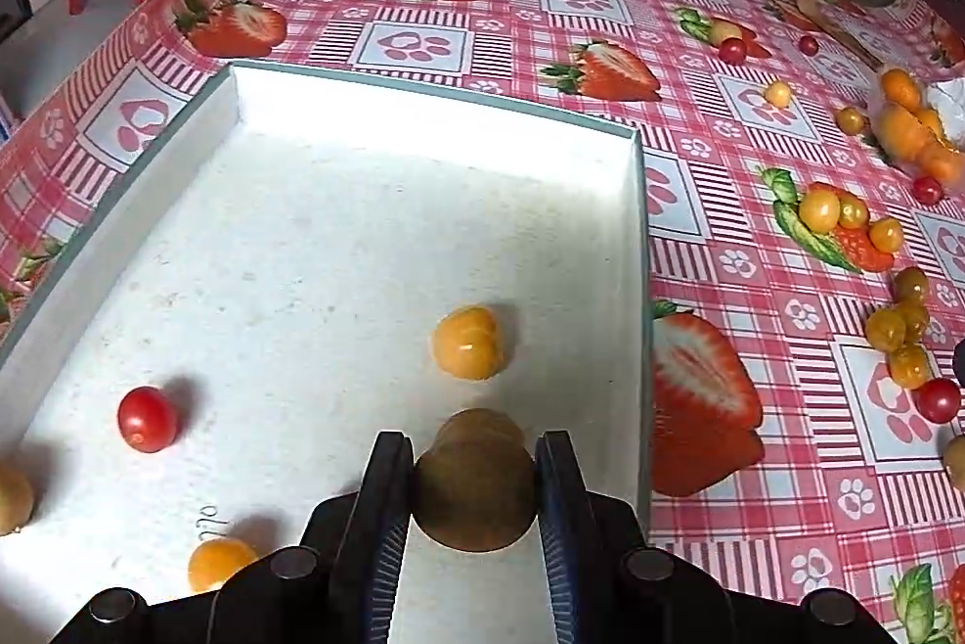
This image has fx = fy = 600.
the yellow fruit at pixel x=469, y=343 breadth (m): 0.025
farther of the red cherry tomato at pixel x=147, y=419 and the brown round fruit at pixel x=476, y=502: red cherry tomato
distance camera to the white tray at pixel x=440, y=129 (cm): 28.2
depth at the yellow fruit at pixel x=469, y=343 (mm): 194
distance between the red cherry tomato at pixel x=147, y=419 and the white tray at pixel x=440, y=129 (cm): 18.7
